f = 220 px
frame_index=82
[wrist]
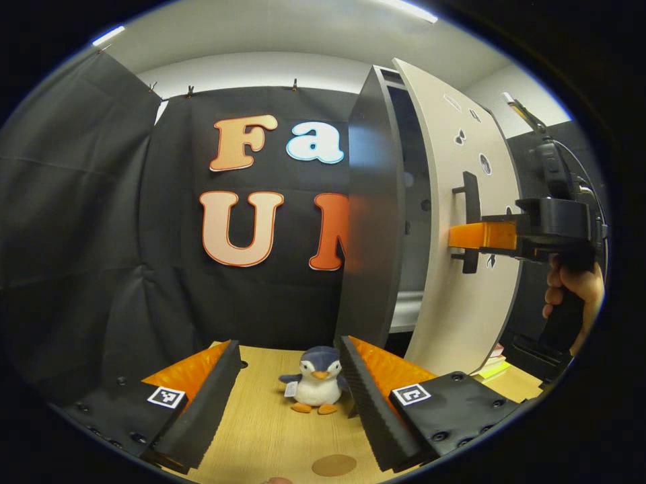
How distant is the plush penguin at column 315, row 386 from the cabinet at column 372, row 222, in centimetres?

44.7 cm

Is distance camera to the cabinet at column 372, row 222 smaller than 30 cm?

No

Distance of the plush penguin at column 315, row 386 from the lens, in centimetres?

39.5 cm

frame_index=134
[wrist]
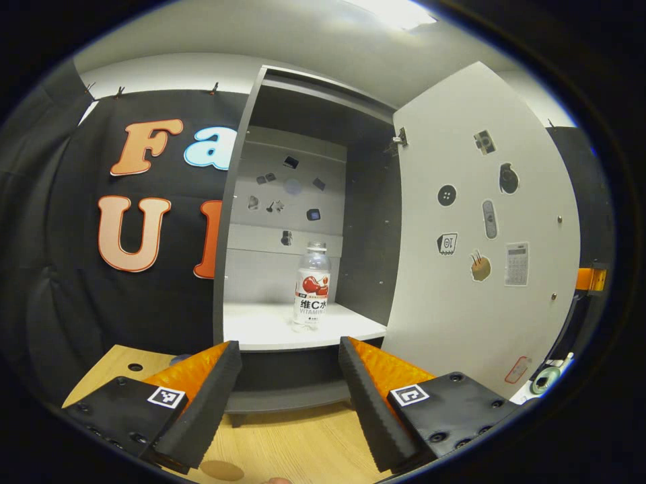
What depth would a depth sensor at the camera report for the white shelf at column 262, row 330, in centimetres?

34.8 cm

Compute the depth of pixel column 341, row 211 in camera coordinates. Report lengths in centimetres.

67.8 cm

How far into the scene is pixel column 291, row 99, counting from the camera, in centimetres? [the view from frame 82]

78.4 cm

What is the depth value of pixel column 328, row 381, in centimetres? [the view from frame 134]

43.9 cm

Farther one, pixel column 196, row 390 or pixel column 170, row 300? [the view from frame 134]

Pixel column 170, row 300

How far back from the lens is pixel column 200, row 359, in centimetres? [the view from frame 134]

9.8 cm

